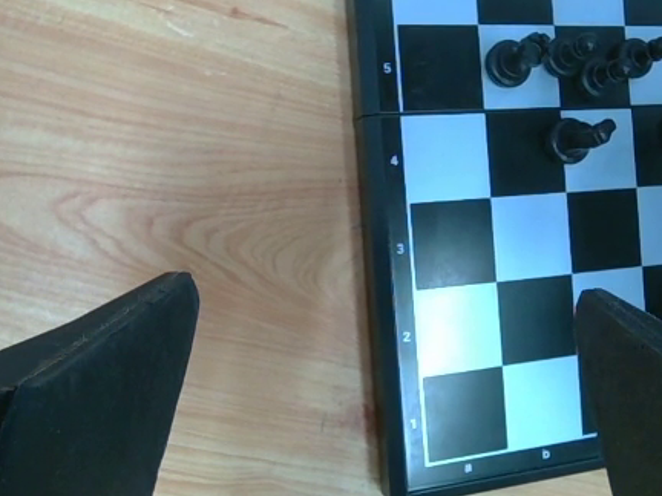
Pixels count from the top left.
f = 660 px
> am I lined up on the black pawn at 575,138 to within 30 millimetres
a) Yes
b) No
b
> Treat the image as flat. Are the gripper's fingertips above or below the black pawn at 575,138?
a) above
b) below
b
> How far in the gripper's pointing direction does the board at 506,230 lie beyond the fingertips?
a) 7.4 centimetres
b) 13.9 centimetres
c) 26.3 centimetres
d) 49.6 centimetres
a
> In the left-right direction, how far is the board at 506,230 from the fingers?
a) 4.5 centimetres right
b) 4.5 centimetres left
a
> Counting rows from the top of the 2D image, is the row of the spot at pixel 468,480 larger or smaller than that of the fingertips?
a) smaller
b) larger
b
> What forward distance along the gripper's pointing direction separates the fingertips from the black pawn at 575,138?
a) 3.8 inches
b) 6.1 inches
a
